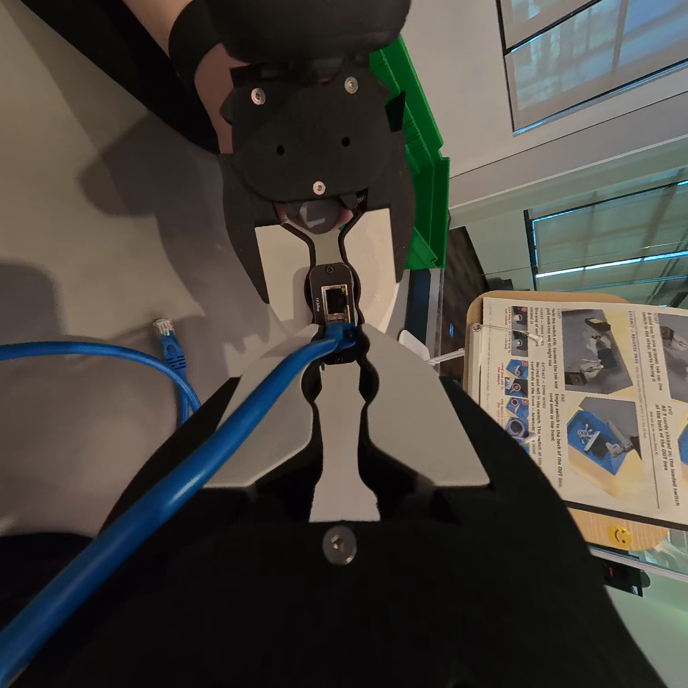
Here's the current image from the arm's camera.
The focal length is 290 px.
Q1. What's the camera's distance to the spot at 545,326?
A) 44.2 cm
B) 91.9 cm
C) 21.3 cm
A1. A

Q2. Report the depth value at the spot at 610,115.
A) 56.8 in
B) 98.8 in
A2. B

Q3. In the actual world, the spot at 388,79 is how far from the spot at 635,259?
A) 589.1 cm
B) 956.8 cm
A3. A

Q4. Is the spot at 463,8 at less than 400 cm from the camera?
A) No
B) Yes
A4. B

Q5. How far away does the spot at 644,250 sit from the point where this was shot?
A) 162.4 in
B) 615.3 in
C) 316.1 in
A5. A

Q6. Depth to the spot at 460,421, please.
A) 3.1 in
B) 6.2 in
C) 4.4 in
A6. A

